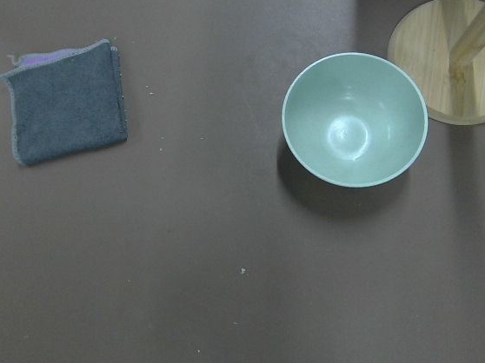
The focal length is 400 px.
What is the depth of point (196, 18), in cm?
47.7
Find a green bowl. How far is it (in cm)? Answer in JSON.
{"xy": [355, 113], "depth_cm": 42.2}
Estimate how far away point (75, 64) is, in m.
0.459
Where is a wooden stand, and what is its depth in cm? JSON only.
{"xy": [461, 48], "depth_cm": 40.6}
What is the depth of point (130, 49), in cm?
47.2
